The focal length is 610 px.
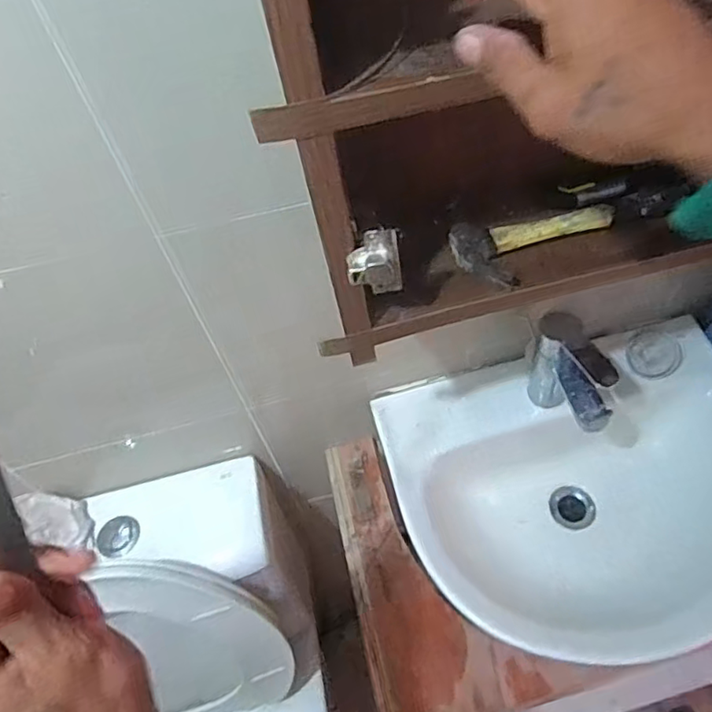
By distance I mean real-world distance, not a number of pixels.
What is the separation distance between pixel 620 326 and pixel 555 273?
0.39 m

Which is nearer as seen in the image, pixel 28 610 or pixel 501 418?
pixel 28 610

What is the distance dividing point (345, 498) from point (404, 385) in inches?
6.98

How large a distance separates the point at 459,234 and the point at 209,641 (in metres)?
0.88

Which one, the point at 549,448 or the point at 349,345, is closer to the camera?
the point at 349,345

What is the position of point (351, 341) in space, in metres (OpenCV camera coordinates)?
(-0.002, -0.013, 0.514)

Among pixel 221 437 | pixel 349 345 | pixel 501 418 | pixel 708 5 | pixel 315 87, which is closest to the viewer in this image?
pixel 315 87

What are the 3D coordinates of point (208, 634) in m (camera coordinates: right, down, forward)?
(-0.245, 0.469, 1.077)

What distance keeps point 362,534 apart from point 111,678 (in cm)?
52.0

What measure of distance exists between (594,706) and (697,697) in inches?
7.58

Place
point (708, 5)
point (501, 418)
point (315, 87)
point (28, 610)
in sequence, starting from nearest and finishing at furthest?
point (28, 610)
point (315, 87)
point (708, 5)
point (501, 418)

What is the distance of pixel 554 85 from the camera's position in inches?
10.10

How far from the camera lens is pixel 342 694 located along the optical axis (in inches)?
50.99

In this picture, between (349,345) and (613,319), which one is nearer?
(349,345)

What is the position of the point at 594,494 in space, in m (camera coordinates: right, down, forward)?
(0.329, 0.189, 0.817)

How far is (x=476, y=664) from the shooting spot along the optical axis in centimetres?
69.8

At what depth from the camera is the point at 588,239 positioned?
0.53 meters

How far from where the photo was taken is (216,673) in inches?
41.87

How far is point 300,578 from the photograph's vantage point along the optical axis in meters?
1.08

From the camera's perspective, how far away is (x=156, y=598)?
2.434ft

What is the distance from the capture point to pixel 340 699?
4.198 ft

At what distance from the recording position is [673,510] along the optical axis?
2.500 ft

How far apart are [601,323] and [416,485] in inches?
14.04
